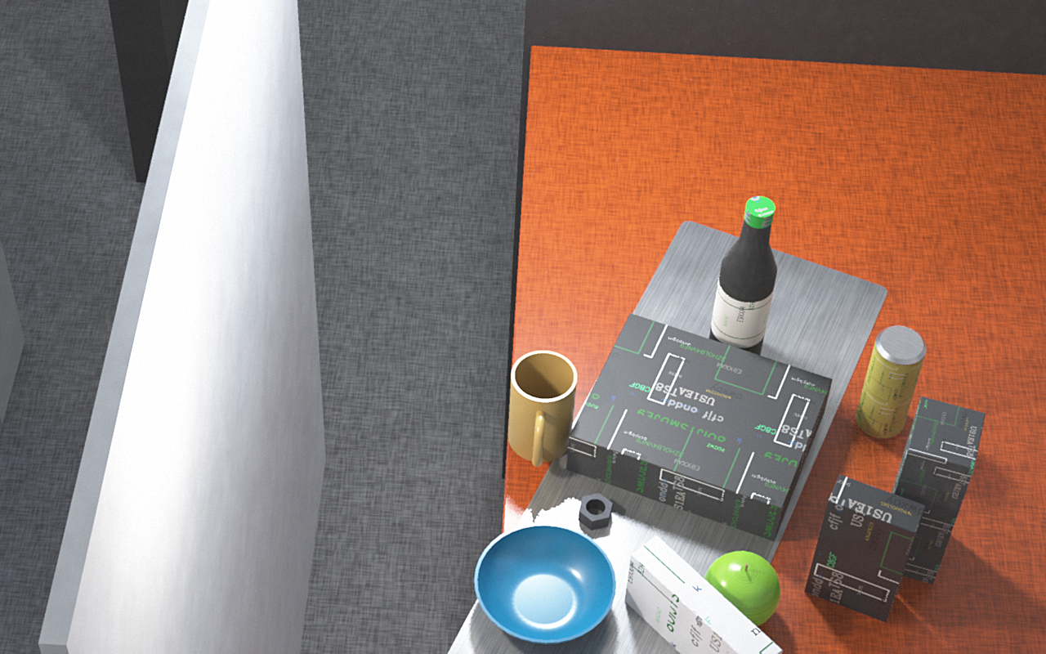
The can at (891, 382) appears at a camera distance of 207cm.
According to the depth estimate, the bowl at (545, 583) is 200cm from the camera.
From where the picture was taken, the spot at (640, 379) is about 211cm away.
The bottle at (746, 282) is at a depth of 209cm.
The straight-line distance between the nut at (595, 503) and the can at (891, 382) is 33cm.
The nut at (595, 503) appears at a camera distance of 207cm.
